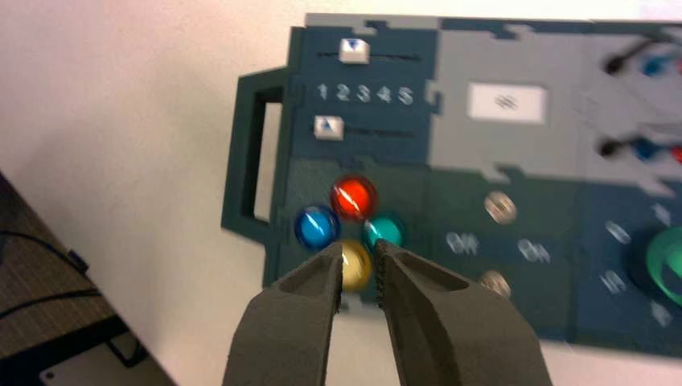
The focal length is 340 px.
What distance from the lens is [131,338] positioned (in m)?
0.59

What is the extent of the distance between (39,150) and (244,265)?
272 millimetres

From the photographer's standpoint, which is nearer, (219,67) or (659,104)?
(659,104)

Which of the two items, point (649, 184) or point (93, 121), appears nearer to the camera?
point (649, 184)

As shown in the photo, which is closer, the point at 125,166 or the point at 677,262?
the point at 677,262

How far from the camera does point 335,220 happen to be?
0.24 meters

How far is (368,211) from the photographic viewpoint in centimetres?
23.9

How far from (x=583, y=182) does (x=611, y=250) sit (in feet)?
0.16

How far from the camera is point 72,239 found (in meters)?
0.37

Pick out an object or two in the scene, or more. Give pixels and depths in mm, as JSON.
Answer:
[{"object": "bottom slider", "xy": [329, 127], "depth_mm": 239}]

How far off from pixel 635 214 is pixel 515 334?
0.22m

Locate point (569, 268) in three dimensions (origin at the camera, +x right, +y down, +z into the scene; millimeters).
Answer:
(152, 51, 224)

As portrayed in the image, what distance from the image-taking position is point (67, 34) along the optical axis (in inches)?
15.23

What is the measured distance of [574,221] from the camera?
0.23m

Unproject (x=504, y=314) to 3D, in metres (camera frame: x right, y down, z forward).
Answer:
(0.037, 0.028, 0.077)

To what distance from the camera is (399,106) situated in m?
0.25

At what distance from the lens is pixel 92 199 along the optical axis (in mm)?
368

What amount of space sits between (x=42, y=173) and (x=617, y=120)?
0.54 meters
